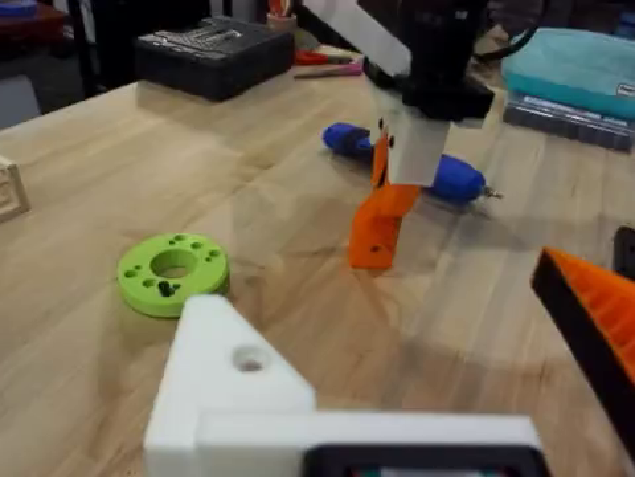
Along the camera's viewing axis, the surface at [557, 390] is 35.7 centimetres out.
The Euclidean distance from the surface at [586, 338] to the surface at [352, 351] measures 23.7 centimetres.
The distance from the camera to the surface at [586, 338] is 14.3 centimetres.
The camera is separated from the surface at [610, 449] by 32.2 centimetres.
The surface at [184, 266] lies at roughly 41.8 centimetres from the camera.
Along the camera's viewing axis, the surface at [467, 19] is 30.1 centimetres out.
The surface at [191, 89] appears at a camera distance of 73.1 centimetres.
